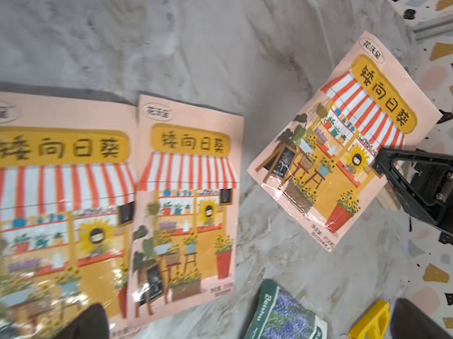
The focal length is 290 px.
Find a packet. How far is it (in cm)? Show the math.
Location: (369, 111)
Opposite edges: (287, 211), (407, 72)
Span in pixels = sqrt((407 - 287)^2 + (211 - 72)^2) = 184 px
True span: about 16.6 cm
Depth = focal length * true span / span in pixels = 290 * 16.6 / 184 = 26.2 cm
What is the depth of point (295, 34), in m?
0.382
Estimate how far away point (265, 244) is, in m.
0.343
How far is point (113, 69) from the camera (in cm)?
22.1
